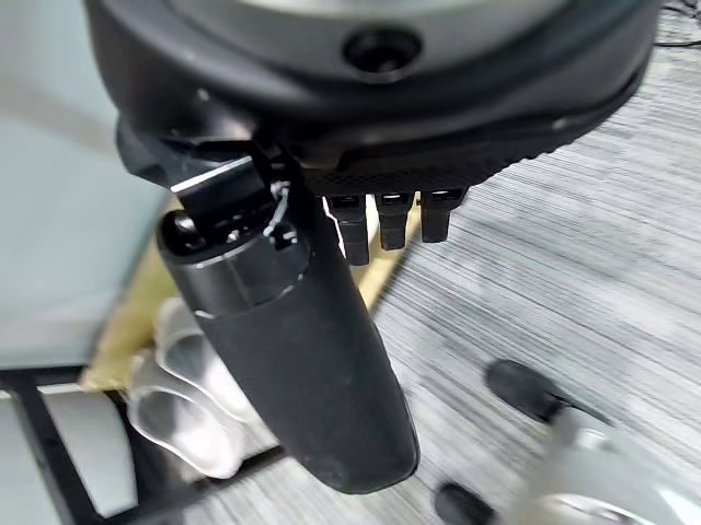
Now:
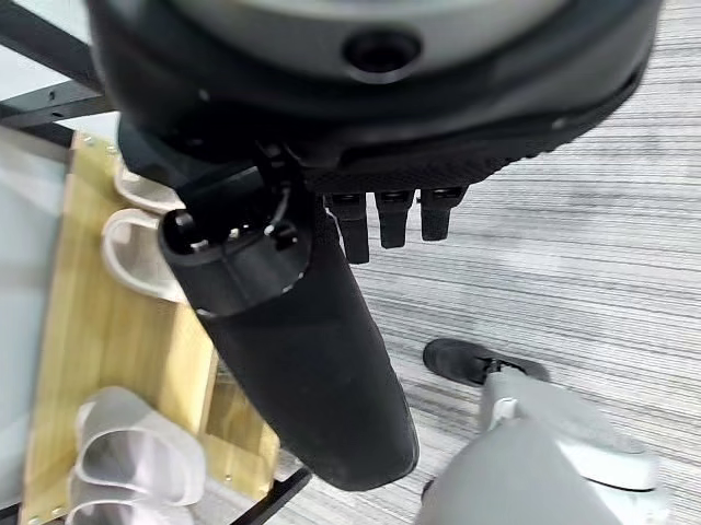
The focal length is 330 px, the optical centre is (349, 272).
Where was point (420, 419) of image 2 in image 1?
[464, 429]
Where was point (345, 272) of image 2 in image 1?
on the gripper
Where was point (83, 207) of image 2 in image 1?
hidden
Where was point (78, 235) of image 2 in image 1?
hidden
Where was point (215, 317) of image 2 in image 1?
on the gripper
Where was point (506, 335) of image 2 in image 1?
[593, 385]
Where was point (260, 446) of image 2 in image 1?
hidden
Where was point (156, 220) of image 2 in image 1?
hidden
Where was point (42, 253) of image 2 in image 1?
hidden
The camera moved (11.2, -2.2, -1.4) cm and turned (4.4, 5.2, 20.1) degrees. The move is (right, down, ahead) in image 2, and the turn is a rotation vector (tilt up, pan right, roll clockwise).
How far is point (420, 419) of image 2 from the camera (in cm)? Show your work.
In image 1: (464, 429)
Lens distortion: small
Without the rotation = (464, 429) rotated by (-4.4, -5.2, -20.1) degrees = (486, 410)
Disparity in x = 486 - 420 = 66 px
Pixels from centre = 486 - 349 = 137 px
Depth = (focal length · move right - pixels from centre · move ahead) / disparity = (330 · 11.2 - 137 · (-1.4)) / 66 = (3696 - (-191.8)) / 66 = 3887.8 / 66 = 58.9 cm
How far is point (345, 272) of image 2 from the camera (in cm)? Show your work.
In image 1: it moves with the camera, so can't triangulate
Depth by eye ≈ 7.3 cm
